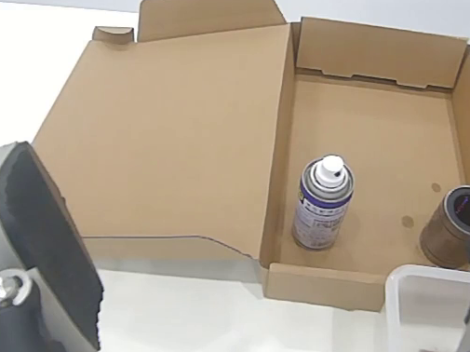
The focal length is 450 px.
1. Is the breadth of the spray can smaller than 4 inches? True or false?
True.
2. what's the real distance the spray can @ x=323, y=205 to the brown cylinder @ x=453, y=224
4.5 inches.
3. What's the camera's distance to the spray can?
14.1 inches.
